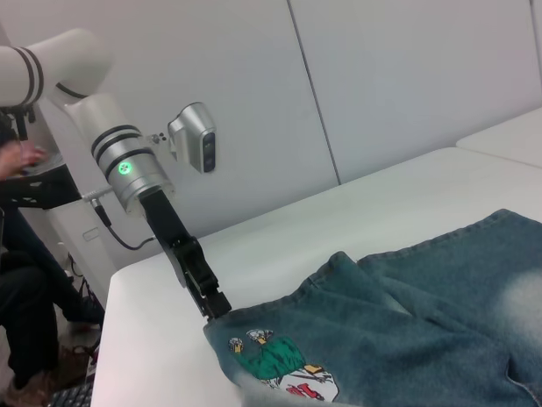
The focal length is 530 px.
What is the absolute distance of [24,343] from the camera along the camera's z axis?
1.75 m

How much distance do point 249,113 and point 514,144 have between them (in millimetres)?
404

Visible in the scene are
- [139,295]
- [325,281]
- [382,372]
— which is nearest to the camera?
[382,372]

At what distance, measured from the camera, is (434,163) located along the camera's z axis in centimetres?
83.6

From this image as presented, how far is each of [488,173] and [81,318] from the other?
1.91m

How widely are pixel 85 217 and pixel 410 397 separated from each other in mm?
1338

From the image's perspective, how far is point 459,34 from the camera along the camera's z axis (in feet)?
2.82

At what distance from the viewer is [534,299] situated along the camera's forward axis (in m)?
0.44

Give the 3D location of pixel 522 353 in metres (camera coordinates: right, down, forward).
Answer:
(0.180, 0.107, 0.381)

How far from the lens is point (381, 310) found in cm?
46.7

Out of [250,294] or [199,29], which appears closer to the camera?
[250,294]

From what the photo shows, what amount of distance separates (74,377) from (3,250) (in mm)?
581

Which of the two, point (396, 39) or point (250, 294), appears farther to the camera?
point (396, 39)

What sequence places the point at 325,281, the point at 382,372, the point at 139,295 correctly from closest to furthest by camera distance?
the point at 382,372
the point at 325,281
the point at 139,295

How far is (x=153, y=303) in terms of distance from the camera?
0.68 metres

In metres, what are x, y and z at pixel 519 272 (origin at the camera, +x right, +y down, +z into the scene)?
(0.225, 0.062, 0.481)

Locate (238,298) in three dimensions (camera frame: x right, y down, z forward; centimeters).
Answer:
(-3.8, 11.0, 61.3)

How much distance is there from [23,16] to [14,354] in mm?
1375

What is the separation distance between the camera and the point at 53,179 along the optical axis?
1546mm

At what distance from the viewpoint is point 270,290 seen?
60.5 cm

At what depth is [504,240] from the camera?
54.2cm

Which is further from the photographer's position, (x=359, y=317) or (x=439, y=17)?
(x=439, y=17)

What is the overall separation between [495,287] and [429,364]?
12.2 centimetres
